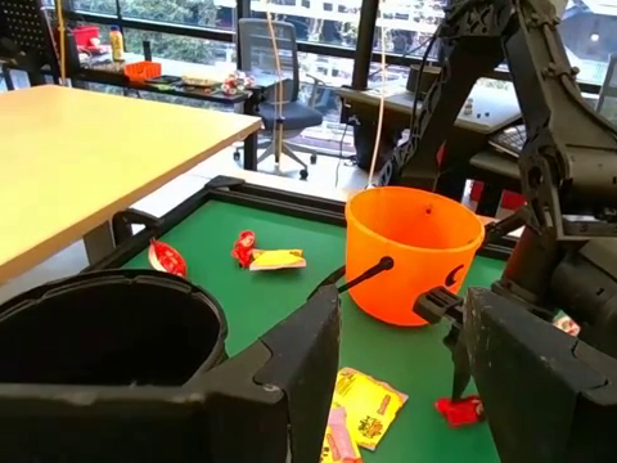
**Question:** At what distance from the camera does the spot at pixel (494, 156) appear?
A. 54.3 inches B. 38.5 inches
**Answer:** B

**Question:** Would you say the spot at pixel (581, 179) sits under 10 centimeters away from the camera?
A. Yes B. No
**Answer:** B

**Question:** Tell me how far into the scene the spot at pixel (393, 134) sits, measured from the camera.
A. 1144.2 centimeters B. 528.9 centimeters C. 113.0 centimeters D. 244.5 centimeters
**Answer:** C

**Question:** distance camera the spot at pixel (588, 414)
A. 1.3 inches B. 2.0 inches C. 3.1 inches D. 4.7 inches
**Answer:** B

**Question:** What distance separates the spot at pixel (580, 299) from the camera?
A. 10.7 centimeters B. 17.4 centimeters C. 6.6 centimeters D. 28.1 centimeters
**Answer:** D

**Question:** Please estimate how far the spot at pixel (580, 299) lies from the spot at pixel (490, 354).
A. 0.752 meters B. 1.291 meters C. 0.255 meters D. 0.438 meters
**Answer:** C

